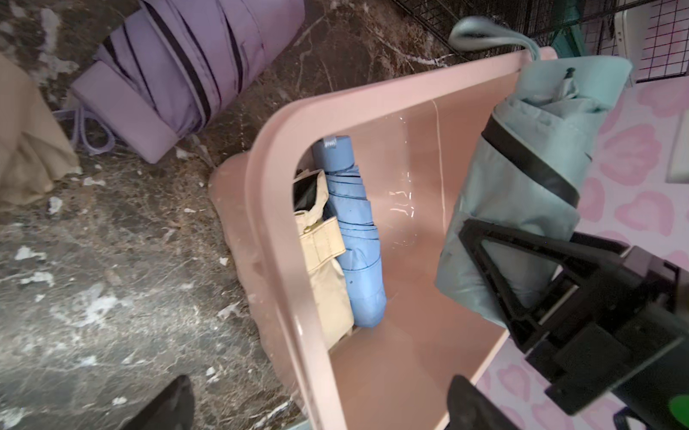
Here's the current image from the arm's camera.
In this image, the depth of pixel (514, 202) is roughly 18 cm.
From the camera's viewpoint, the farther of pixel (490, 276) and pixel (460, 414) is pixel (490, 276).
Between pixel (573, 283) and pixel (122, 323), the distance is 27 cm.
